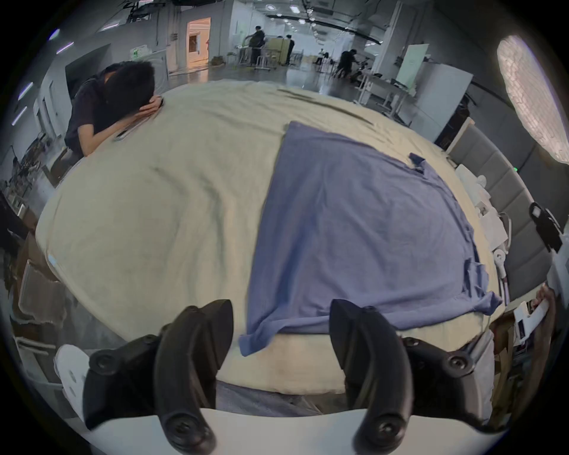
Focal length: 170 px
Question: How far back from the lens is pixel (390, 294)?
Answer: Approximately 19.7 cm

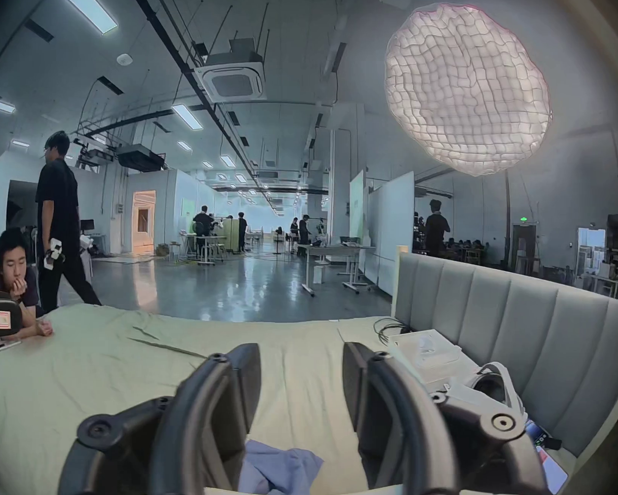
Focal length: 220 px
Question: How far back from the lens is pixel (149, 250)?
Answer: Approximately 618.2 cm

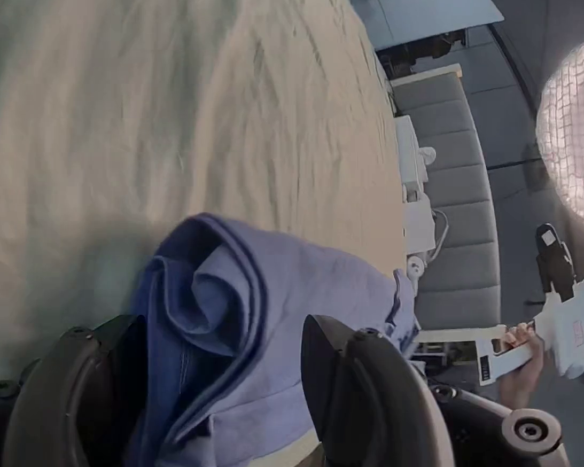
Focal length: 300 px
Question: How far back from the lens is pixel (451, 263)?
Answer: Approximately 108.0 cm

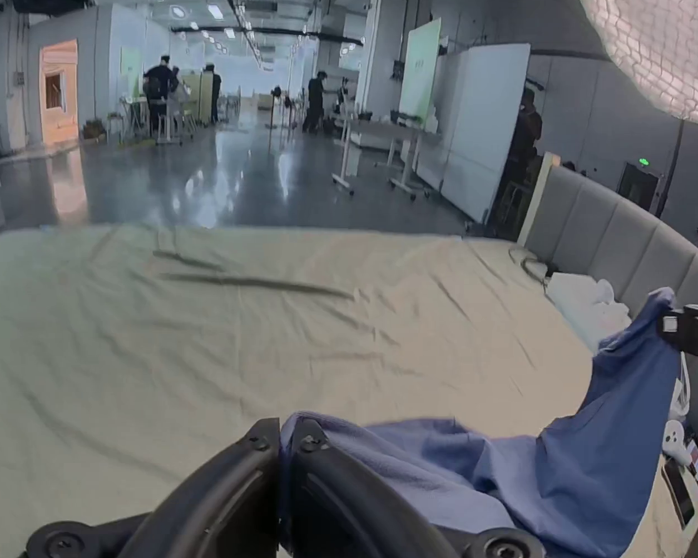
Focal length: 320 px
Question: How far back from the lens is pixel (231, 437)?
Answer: Approximately 33.8 cm

